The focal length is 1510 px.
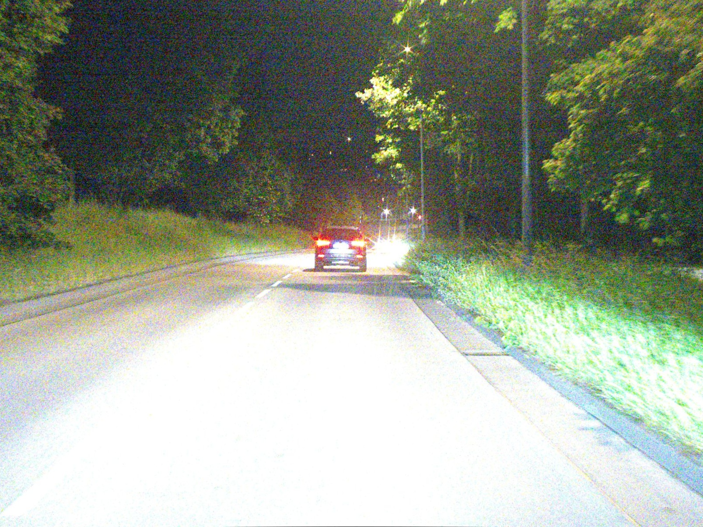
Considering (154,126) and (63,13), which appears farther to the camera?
(154,126)

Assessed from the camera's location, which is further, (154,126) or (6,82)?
(154,126)

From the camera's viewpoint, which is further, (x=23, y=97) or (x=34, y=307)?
(x=23, y=97)

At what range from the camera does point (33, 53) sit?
2495 cm

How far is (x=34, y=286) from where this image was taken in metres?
27.0

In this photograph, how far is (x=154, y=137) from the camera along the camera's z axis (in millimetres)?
52947

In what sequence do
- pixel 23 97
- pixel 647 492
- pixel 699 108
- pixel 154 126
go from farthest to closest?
pixel 154 126, pixel 23 97, pixel 699 108, pixel 647 492

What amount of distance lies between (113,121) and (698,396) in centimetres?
4456

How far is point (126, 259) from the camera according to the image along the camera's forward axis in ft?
121

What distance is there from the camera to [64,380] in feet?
47.5

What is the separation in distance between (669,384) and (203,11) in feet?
149

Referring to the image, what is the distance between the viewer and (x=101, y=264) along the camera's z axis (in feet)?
110

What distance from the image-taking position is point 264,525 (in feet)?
25.4

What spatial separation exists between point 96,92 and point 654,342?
1730 inches

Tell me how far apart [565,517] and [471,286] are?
1908 cm

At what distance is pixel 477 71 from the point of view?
46.2m

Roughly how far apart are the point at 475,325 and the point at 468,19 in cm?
613

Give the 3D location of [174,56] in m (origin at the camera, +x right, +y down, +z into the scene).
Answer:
(-6.31, -7.32, 53.50)

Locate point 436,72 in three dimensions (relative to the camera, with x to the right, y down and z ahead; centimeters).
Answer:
(250, -560, 4449)

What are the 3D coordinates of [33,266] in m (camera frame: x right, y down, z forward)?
(-5.79, 0.06, 27.37)

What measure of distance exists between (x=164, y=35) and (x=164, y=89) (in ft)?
8.07

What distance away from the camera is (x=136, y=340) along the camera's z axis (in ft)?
63.9

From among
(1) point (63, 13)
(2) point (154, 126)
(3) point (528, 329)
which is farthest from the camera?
(2) point (154, 126)
